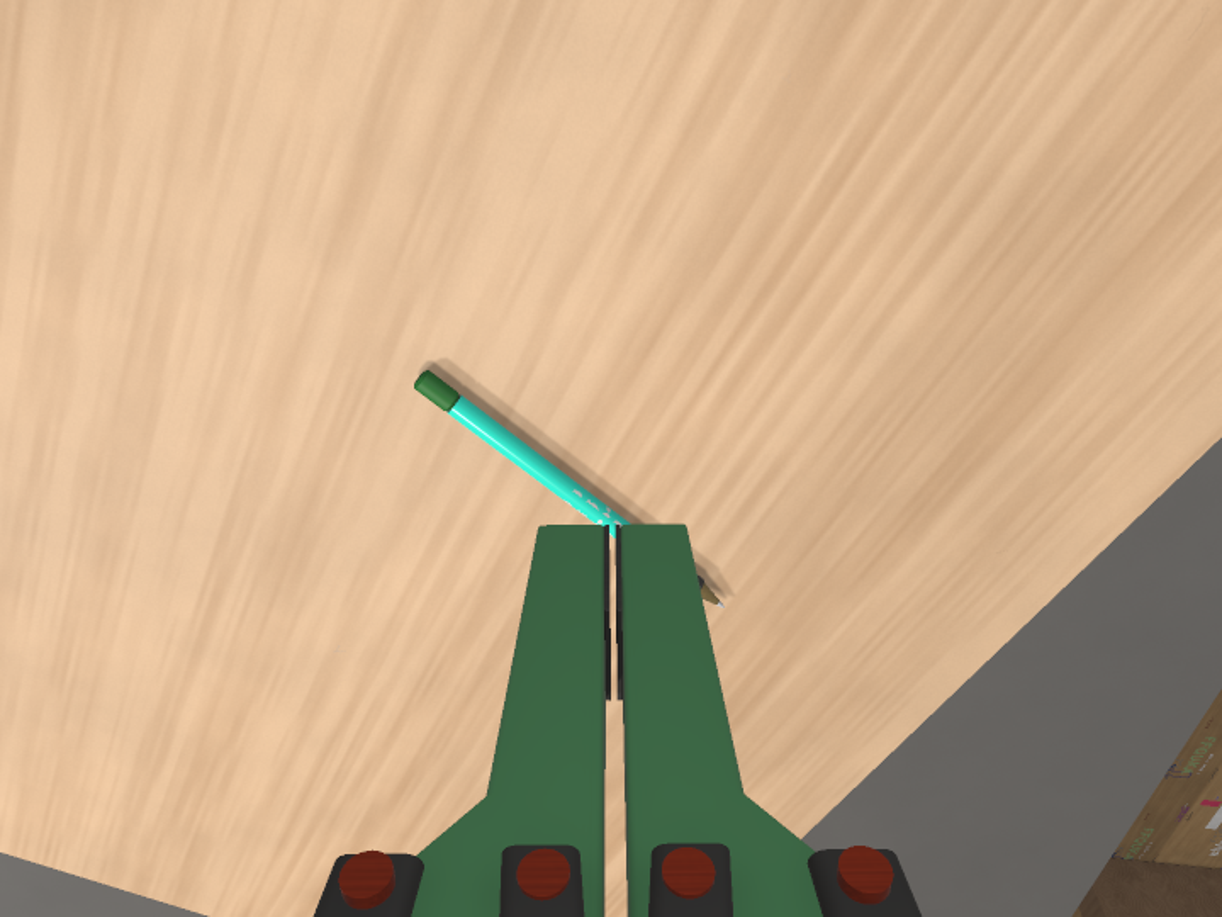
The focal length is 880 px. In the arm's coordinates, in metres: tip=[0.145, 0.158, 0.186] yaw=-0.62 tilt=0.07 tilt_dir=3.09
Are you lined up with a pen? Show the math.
Pen: pixel (526, 457)
Where the gripper would land: (638, 257)
Error right in the picture ≈ -0.034 m
Error up in the picture ≈ -0.062 m
Picture right, in the arm's axes = (cos(yaw), sin(yaw)) = (cos(-0.62), sin(-0.62)) = (0.814, -0.581)
Picture up, in the arm's axes = (-sin(yaw), cos(yaw)) = (0.581, 0.814)
Move = error right × picture right + error up × picture up = -0.034 × (0.814, -0.581) + (-0.062) × (0.581, 0.814) = (-0.064, -0.031) m
Target = tip + move = (0.145, 0.158) + (-0.064, -0.031) = (0.081, 0.127) m
Length of the move = √((-0.064)² + (-0.031)²) = 0.071 m
Lined up (within 0.02 m)? 0.071 ≥ 0.02, so no
